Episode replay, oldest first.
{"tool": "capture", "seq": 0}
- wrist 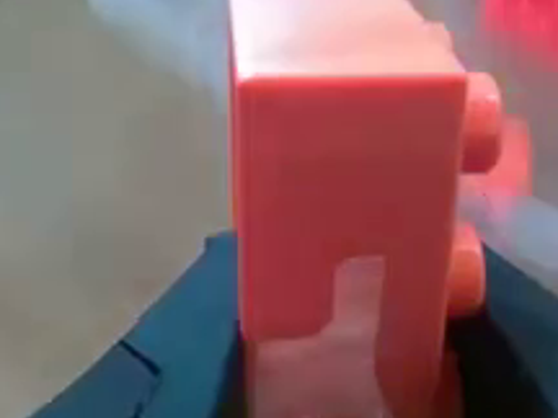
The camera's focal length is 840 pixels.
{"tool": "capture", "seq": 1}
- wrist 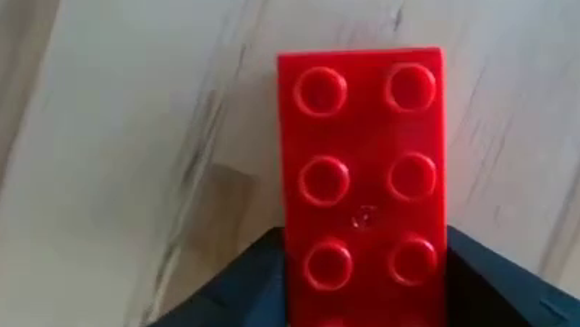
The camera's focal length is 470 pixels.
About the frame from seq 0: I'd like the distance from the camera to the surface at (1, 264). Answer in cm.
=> 32.7 cm.
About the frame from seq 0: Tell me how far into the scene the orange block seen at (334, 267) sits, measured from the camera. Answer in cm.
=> 7.4 cm.
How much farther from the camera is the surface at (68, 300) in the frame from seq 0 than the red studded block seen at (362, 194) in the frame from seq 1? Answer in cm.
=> 23.1 cm.
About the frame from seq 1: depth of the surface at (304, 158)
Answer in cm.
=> 8.9 cm.
